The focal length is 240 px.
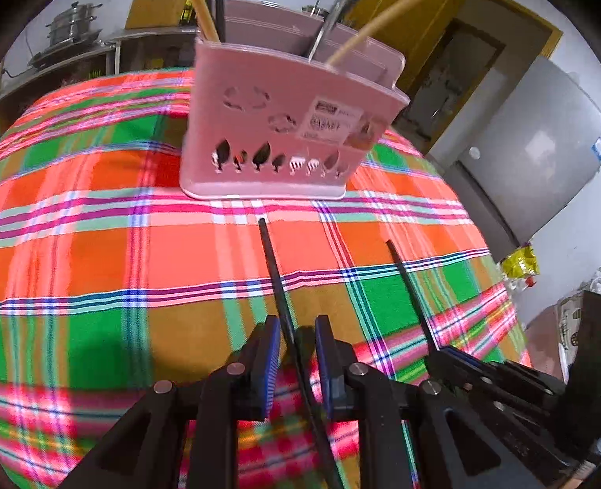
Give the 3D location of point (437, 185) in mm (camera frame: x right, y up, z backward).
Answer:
(211, 94, -321)

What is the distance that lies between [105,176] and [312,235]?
0.174 meters

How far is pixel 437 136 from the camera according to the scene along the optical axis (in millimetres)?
2452

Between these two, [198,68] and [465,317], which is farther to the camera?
[465,317]

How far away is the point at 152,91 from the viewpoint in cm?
21.9

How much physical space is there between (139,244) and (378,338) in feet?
0.544

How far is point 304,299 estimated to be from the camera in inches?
5.75

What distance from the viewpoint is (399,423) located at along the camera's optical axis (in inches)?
1.91

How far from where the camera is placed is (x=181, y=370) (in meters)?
0.098

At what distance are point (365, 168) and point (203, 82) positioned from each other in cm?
21.1

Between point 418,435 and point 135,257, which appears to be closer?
point 418,435

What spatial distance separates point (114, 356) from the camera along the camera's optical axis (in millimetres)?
86

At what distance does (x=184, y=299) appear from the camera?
0.119 m

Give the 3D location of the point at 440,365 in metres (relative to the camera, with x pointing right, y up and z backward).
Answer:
(0.104, -0.087, -0.138)

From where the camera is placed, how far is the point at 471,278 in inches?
8.86

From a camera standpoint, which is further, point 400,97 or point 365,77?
point 365,77

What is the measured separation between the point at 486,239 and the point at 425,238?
0.936 meters

